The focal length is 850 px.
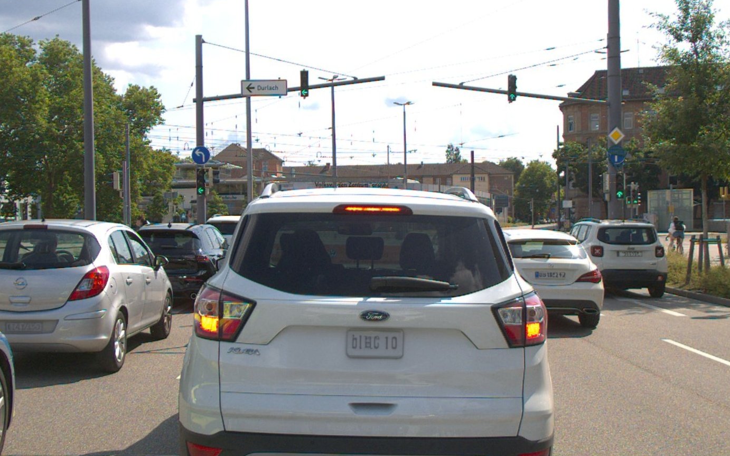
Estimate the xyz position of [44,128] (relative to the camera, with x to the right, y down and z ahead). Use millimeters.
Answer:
(-29845, -8824, 78390)

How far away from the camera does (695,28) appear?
66.7ft

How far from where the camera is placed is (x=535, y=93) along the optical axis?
28684mm

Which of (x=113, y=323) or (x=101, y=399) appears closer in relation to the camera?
(x=101, y=399)

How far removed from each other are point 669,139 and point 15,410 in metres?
18.6

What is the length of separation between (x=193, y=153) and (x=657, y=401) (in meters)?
21.8

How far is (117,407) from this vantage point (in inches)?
269

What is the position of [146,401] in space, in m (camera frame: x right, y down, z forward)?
(-1.86, 1.40, 7.18)

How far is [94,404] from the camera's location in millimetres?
7035

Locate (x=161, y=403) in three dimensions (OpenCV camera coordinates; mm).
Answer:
(-1700, 1398, 7082)

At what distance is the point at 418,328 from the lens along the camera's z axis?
3567mm

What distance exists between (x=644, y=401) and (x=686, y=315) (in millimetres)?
7685

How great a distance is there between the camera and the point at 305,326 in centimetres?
362

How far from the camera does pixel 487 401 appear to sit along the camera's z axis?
3585 mm

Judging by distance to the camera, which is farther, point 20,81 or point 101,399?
point 20,81

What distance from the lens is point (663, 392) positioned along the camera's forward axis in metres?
8.03

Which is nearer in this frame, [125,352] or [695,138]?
[125,352]

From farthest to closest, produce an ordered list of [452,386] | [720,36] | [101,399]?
[720,36] > [101,399] > [452,386]

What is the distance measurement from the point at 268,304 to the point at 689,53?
1922 cm

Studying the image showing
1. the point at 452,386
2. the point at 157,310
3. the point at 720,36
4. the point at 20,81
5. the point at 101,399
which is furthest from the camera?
the point at 20,81

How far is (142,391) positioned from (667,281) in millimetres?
13884

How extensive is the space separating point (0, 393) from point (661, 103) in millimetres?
19409

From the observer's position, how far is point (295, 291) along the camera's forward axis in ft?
12.0
